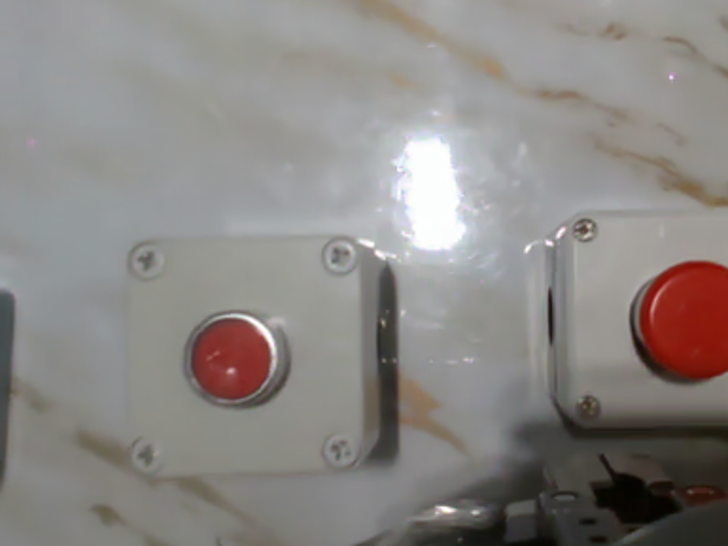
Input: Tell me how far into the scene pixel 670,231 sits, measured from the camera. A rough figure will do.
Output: 0.27 m.
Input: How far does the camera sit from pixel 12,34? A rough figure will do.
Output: 0.37 m.
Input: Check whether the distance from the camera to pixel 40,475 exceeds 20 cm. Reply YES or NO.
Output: YES.
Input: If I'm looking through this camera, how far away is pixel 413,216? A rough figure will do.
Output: 0.35 m.
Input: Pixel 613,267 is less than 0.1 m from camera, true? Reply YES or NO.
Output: NO.
